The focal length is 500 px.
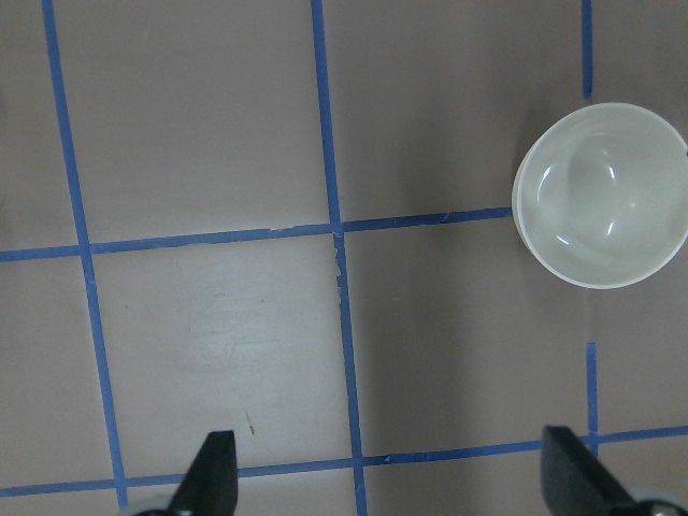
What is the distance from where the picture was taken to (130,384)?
492mm

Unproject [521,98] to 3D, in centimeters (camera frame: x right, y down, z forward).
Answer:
(16.2, -14.9, 46.0)

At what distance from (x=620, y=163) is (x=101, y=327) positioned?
20.02 inches

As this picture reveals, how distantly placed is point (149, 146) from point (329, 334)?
24.4cm

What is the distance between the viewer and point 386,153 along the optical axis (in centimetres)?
46.5

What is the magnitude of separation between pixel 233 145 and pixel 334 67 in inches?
4.60

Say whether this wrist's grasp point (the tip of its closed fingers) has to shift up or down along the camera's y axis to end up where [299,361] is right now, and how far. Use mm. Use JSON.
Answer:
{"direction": "down", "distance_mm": 43}

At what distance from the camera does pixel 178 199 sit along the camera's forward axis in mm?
467

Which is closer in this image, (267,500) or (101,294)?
(101,294)

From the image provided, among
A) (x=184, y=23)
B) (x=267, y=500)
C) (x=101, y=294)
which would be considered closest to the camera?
(x=184, y=23)

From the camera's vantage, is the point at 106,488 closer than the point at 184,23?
No

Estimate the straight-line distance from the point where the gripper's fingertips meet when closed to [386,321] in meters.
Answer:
0.328

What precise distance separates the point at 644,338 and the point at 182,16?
0.535 meters

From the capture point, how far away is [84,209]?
1.531ft

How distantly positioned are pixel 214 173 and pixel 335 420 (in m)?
0.269

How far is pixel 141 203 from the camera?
0.467 m

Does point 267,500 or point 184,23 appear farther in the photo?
point 267,500

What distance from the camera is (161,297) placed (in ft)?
1.574

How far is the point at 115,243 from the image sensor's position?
1.547 ft

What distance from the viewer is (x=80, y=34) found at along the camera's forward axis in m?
0.446

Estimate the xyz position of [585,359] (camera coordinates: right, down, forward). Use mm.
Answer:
(237, 99, 496)

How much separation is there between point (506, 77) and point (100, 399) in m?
0.497

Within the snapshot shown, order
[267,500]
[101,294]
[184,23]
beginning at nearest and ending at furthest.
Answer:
[184,23] → [101,294] → [267,500]

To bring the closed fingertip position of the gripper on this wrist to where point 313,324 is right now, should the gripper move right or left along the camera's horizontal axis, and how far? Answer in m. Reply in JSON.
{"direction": "left", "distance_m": 0.045}

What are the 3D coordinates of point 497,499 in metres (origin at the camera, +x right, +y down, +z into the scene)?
(0.155, 0.247, 0.515)

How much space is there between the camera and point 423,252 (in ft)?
1.569

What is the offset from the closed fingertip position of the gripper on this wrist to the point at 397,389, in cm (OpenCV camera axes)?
(3.8, 7.2, 33.6)
